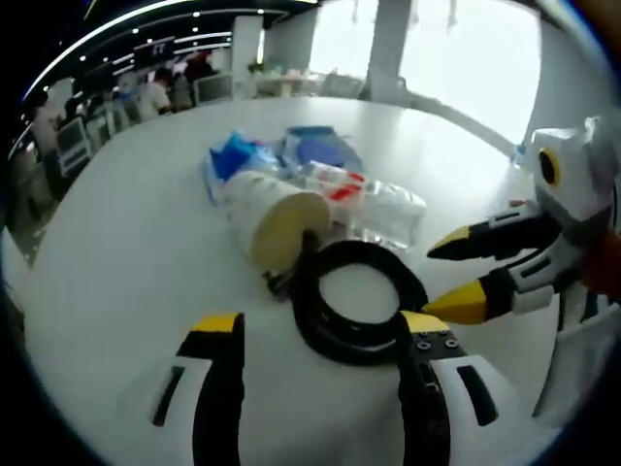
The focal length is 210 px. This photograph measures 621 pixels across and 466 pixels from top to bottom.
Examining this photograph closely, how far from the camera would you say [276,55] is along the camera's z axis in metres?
3.924

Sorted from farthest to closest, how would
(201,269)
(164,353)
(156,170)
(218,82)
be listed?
1. (218,82)
2. (156,170)
3. (201,269)
4. (164,353)

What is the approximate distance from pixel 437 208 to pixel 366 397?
262 mm

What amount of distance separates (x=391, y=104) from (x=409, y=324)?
1.547m

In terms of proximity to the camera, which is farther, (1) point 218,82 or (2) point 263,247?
(1) point 218,82

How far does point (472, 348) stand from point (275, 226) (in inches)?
7.64

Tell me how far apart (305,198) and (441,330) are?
0.368 ft

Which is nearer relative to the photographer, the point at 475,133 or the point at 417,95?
the point at 475,133

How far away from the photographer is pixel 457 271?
0.184 metres

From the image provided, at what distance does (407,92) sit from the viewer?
4.228 ft

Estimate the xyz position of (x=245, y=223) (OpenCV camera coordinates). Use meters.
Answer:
(-0.048, -0.002, 0.130)

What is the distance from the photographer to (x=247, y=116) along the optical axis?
509 millimetres

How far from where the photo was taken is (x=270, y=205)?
0.394ft

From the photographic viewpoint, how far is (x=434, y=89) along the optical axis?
67.87 inches

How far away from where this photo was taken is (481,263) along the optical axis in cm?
19.5

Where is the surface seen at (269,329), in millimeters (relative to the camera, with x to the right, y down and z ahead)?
(-35, 71, 128)

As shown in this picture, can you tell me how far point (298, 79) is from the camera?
8.452 ft
